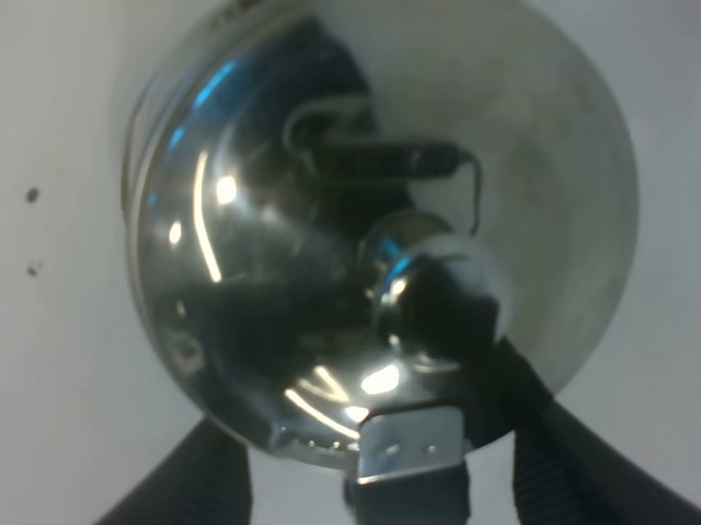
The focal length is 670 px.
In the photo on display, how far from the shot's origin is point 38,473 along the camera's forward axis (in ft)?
0.617

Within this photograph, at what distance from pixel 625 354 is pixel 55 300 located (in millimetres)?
181

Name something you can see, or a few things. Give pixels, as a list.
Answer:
- handle (411,451)
- lid knob (438,287)

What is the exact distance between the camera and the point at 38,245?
0.177 meters

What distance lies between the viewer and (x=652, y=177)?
217 mm

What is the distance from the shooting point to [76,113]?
0.172 m

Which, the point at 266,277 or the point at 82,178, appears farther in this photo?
the point at 82,178

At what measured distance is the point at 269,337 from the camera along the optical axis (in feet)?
0.357

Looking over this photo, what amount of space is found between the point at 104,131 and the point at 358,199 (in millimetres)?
95

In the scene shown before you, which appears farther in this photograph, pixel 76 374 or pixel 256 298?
pixel 76 374

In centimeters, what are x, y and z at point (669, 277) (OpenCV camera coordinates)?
(10.7, 0.5, 22.8)

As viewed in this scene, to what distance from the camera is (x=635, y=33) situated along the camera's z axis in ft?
0.675

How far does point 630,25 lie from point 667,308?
0.094 m

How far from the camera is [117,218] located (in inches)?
7.09

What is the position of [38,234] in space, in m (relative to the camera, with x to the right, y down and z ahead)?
(-0.082, -0.008, 0.176)

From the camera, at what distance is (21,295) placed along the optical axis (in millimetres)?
179
